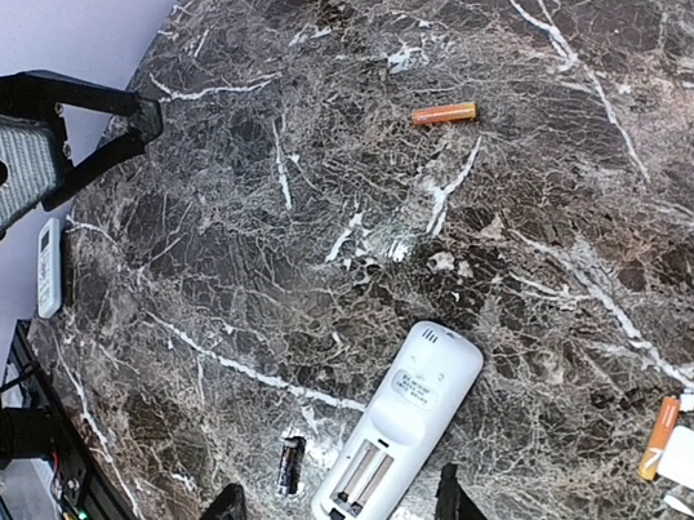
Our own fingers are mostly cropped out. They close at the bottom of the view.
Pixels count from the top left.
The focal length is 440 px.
left or right from the gripper to the open-backed white plastic remote at 435,368: right
sideways and up-down fingertip shift to the small orange cylindrical battery at 467,110: right: 0.080m, up: 0.073m
remaining stroke from the fingertips to the small orange cylindrical battery at 467,110: 0.216m
jaw tips to the open-backed white plastic remote at 435,368 forward along the gripper's pointing direction: 0.121m
